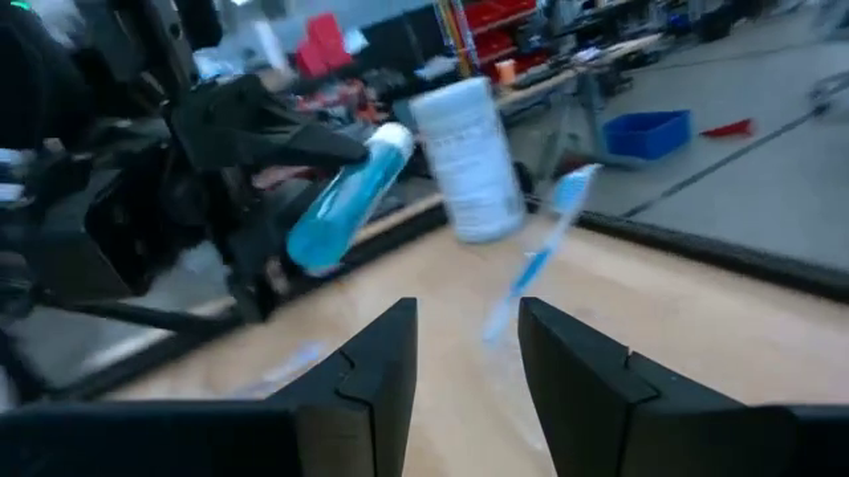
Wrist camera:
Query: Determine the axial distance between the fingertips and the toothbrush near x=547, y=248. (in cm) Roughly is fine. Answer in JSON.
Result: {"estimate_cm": 20}
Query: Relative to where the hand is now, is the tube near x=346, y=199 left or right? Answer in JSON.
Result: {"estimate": "left"}
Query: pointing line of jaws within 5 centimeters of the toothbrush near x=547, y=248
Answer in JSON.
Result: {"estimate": false}
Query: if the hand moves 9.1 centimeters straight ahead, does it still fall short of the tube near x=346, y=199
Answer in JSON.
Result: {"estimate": false}
